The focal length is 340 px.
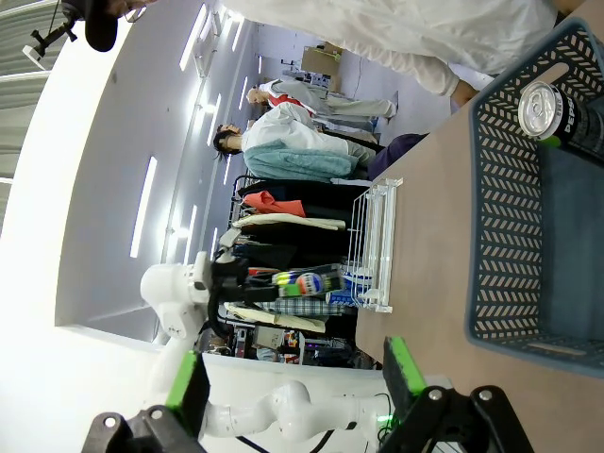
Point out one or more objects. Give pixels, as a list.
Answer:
- basket (499, 216)

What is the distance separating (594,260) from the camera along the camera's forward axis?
0.261 meters
